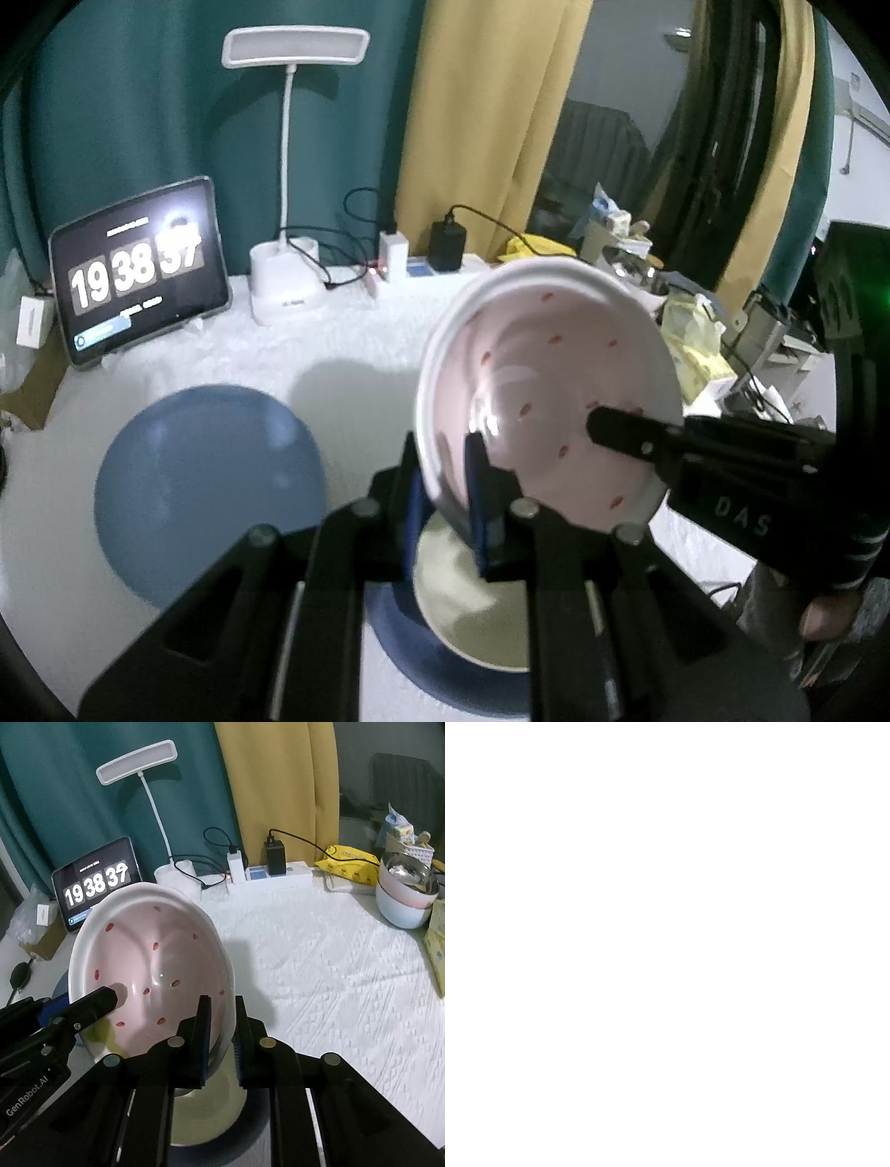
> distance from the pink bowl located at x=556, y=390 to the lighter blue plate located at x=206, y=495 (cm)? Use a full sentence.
A straight line from the pink bowl located at x=556, y=390 to the lighter blue plate located at x=206, y=495 would be 25.2 cm long.
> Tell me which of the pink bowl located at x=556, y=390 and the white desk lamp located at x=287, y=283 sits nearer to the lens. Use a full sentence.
Of the pink bowl located at x=556, y=390 and the white desk lamp located at x=287, y=283, the one in front from the camera's view is the pink bowl.
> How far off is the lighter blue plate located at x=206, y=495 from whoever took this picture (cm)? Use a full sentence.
From where the picture was taken, the lighter blue plate located at x=206, y=495 is about 19.6 cm away.
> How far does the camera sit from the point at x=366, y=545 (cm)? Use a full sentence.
The camera is separated from the point at x=366, y=545 by 7.0 cm.
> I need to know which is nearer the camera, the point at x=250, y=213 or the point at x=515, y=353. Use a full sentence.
Of the point at x=250, y=213 and the point at x=515, y=353, the lower depth value goes to the point at x=515, y=353.
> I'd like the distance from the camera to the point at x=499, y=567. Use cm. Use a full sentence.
Measured from the camera, the point at x=499, y=567 is 6.6 cm away.
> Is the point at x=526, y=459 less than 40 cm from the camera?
Yes
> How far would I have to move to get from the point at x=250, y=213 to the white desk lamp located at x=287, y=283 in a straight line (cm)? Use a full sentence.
A straight line from the point at x=250, y=213 to the white desk lamp located at x=287, y=283 would be 11.1 cm long.
